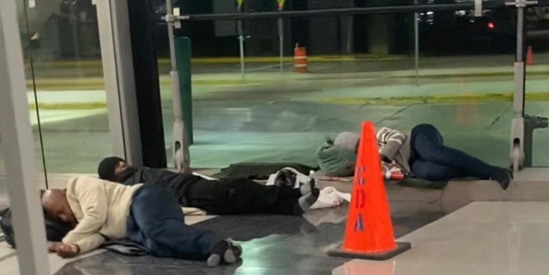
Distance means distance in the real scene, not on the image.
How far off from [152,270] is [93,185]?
849mm

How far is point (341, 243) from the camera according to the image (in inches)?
186

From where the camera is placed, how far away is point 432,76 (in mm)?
10484

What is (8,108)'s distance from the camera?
233cm

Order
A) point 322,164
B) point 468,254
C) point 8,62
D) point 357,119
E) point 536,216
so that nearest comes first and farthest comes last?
point 8,62 < point 468,254 < point 536,216 < point 322,164 < point 357,119

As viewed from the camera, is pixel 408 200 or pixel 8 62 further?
pixel 408 200

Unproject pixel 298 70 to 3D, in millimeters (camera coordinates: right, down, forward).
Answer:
(303, -824, 9422)

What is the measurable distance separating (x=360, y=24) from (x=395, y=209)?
330cm

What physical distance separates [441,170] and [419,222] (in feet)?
2.34

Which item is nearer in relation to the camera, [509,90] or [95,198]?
[95,198]

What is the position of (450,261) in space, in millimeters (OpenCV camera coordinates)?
(978, 688, 4219)

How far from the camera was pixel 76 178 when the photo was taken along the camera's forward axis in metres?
5.09

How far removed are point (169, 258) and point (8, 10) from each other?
262 centimetres

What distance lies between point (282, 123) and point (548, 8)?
3446 millimetres

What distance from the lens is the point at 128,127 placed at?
6871 millimetres

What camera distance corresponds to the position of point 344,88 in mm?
10570

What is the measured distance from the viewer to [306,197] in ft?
18.1

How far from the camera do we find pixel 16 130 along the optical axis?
2342 mm

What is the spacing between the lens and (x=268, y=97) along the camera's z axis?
996 centimetres

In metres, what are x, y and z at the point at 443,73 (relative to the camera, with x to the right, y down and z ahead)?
(2.27, -0.86, 10.20)

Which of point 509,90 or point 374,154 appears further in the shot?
point 509,90

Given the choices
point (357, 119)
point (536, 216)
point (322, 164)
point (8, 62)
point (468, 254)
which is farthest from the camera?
point (357, 119)

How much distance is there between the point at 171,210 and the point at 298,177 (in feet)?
4.84
